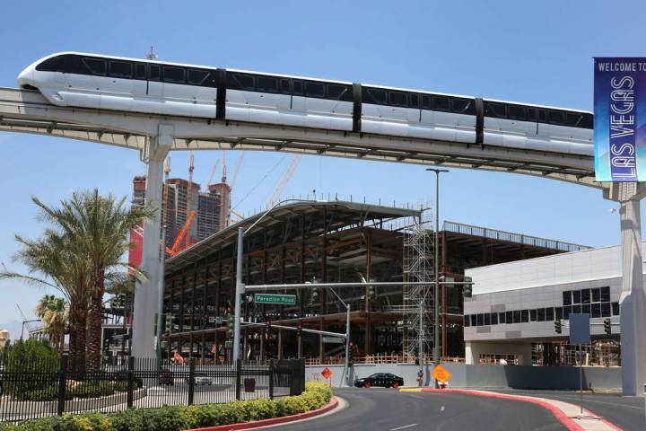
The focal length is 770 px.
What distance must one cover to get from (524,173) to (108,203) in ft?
92.4

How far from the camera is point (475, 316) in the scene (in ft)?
246

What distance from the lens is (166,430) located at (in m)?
22.6

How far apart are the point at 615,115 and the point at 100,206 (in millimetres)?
27018

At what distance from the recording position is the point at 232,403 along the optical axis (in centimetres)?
2594

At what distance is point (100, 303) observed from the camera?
121 ft

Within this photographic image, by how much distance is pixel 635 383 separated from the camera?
47.0 m

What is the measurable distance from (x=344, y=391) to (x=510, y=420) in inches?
1283

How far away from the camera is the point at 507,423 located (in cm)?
2675

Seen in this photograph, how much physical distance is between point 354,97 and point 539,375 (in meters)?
40.8

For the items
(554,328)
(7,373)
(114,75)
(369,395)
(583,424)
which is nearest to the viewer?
(7,373)

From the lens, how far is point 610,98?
1619 inches

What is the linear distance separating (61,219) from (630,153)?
95.5 ft

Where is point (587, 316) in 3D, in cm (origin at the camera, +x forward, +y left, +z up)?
(2639, -902, -345)

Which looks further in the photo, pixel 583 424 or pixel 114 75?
pixel 114 75

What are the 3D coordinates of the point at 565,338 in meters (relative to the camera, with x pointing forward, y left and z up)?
(72.62, -22.81, -11.60)

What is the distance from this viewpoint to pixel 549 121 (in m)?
49.0

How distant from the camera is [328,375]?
66.4 metres

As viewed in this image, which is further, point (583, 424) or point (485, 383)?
point (485, 383)

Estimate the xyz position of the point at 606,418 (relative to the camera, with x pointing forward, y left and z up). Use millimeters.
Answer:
(28594, -10476, -7521)

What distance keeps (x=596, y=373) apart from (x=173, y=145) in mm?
50796

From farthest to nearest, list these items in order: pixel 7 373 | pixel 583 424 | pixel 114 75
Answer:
pixel 114 75 > pixel 583 424 > pixel 7 373

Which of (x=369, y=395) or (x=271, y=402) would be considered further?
(x=369, y=395)
